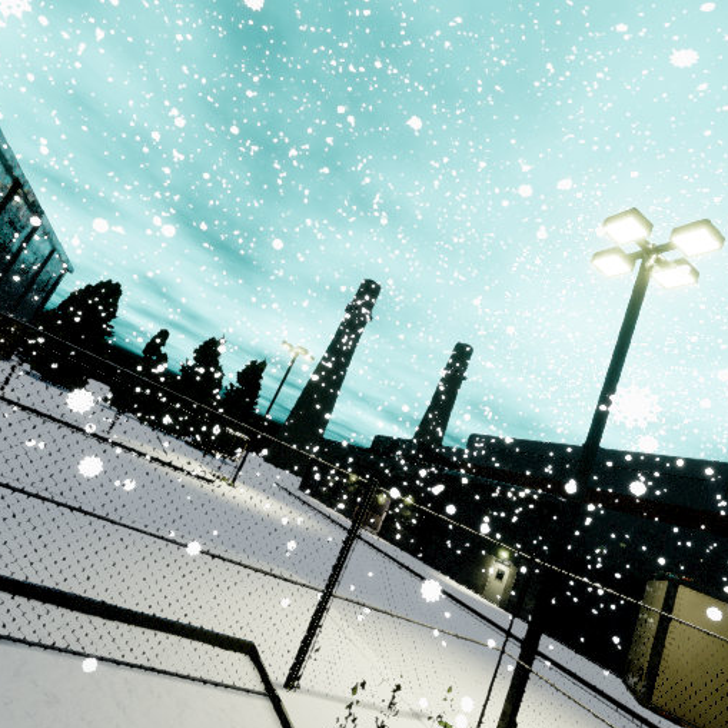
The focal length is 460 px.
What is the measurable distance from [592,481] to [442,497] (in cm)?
1402

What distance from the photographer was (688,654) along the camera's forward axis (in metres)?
9.38

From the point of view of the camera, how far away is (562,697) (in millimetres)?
13154

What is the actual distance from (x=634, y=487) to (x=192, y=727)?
5586 millimetres

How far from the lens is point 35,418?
2195 centimetres

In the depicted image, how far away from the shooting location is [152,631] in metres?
6.31

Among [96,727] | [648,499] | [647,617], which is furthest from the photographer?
[648,499]

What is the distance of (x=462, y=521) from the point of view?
34.3m

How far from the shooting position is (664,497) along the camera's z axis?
23217 millimetres

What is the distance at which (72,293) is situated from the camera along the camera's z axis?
2856 inches

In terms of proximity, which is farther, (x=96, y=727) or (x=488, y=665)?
(x=488, y=665)

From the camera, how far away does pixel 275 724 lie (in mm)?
5288

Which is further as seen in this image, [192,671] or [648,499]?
[648,499]

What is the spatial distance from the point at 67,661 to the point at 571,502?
783cm

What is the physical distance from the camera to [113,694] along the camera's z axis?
4.60 metres

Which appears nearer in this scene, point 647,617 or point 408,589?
point 647,617

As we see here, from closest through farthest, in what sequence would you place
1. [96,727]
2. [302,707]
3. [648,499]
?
[96,727] < [302,707] < [648,499]

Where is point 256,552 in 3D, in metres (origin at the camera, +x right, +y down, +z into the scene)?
(-3.39, 6.03, 14.33)

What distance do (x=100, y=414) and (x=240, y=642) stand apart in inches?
1588

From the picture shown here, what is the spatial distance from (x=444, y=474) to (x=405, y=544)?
7.04 m

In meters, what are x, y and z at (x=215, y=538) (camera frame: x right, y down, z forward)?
(-4.53, 5.37, 13.82)

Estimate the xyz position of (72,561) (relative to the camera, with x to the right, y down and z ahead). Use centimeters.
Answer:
(-448, 306, 698)

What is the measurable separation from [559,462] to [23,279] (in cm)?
6246
